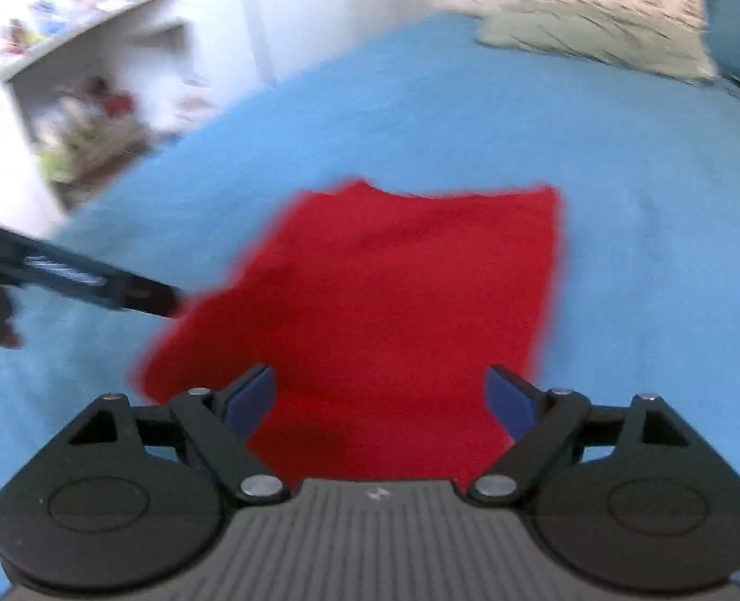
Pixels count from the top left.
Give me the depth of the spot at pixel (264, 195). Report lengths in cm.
Maybe 36 cm.
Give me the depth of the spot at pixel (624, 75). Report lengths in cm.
Maybe 64 cm.
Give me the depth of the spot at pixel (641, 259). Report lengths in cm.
Maybe 25 cm.
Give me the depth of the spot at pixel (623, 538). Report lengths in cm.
Maybe 4 cm.
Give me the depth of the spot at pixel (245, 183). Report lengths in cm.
Maybe 38 cm.
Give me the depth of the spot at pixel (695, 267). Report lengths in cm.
Maybe 23 cm.
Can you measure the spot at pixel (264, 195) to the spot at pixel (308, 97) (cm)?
30 cm
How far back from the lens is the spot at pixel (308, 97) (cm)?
57 cm or so.
